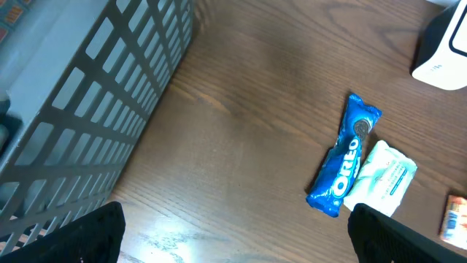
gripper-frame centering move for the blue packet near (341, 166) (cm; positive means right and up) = [15.4, -12.4]
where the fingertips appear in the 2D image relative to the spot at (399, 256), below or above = above
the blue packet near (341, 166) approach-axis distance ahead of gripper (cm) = 21.6
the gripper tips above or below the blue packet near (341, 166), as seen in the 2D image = below
